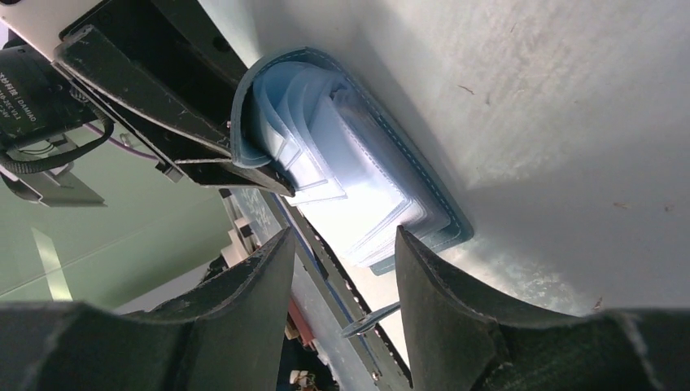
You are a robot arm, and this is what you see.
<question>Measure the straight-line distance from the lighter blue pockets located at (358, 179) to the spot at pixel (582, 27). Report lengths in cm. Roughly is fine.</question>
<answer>About 9 cm, straight-line.</answer>
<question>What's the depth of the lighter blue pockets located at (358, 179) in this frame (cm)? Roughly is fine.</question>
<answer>The depth is 15 cm.</answer>
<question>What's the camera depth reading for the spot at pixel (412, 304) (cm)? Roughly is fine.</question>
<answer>Roughly 11 cm.</answer>
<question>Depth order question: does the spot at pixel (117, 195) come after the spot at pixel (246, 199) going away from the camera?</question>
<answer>Yep.</answer>
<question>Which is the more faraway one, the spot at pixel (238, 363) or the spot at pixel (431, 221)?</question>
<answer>The spot at pixel (431, 221) is the more distant one.</answer>
